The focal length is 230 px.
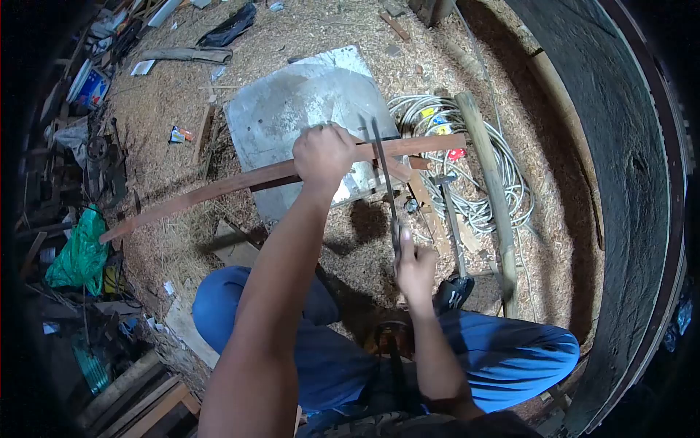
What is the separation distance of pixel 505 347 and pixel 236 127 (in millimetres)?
715

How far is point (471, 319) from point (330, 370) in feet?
1.32

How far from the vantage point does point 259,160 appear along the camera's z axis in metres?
0.39

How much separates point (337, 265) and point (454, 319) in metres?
0.38

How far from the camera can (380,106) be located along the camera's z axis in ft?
1.29

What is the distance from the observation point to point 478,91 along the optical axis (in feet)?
1.70

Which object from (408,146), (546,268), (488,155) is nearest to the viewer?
(408,146)

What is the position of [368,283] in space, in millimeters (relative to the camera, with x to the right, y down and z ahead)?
(28, 170, 643)

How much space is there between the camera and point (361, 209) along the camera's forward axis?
1.988 ft

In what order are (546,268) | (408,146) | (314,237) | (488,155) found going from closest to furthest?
1. (314,237)
2. (408,146)
3. (488,155)
4. (546,268)

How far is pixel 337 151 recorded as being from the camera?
0.34 metres

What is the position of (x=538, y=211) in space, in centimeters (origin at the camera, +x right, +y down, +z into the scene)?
(56.6, -4.5, 53.7)

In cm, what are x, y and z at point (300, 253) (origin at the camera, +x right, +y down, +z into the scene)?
(-6.5, 3.1, 24.3)

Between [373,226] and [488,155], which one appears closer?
[488,155]

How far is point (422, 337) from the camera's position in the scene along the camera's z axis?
33.5cm

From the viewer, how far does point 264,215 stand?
41.4cm

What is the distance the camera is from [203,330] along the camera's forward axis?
0.22m

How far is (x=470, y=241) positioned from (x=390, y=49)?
629 mm

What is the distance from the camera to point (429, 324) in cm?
33.2

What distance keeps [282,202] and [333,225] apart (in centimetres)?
23.0

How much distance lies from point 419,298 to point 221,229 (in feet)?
2.00

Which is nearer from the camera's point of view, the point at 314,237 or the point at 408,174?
the point at 314,237
